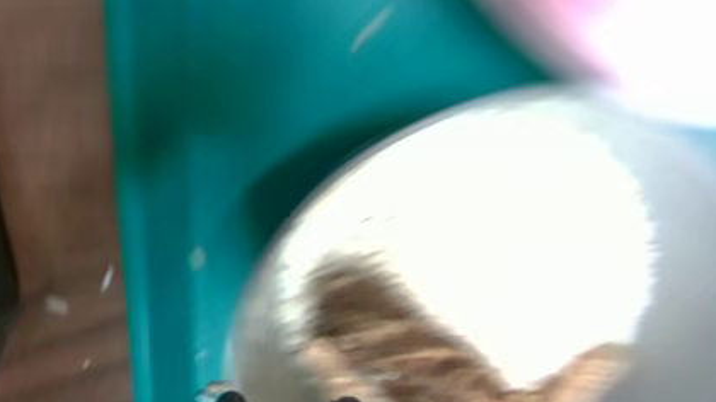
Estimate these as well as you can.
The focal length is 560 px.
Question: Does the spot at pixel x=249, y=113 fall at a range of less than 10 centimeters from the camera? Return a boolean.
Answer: False

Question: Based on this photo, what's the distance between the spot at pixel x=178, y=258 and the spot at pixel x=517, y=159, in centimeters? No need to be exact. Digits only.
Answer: 10

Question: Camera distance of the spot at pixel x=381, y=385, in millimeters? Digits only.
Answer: 159

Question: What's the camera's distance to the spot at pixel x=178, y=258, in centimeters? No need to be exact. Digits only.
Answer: 15

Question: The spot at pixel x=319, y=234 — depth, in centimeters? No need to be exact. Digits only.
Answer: 15

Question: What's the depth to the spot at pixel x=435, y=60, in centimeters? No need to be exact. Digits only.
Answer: 15

